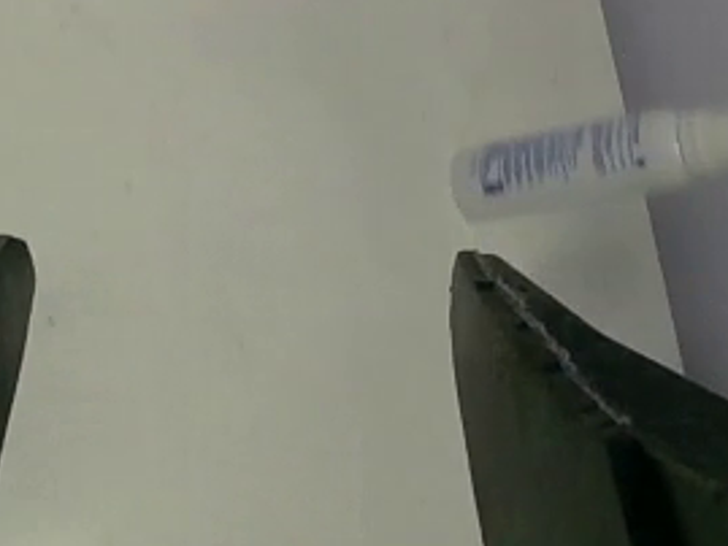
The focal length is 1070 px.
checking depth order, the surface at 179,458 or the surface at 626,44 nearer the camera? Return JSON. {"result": "surface at 179,458"}
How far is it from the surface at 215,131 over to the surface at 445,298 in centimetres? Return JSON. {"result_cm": 19}
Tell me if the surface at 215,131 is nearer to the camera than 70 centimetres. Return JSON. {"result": true}
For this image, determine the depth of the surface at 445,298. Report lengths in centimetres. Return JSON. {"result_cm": 59}
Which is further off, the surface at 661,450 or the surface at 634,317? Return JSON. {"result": "surface at 634,317"}
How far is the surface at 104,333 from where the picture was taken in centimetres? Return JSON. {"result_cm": 39}
